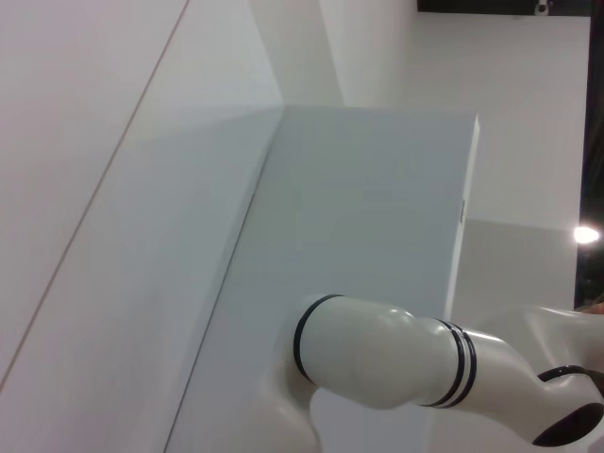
**Please report the distance between the lens and pixel (x=391, y=230). Use inches.**
39.8 in

**How far is pixel (x=46, y=51) from where the picture was taken? Use inches.**
22.9 in

**If you measured from the camera, how much farther would pixel (x=429, y=190) be than pixel (x=170, y=133)? Use inches.**
8.6 in

**Need the farther of pixel (x=480, y=305) and pixel (x=145, y=81) from the camera.**
pixel (x=480, y=305)

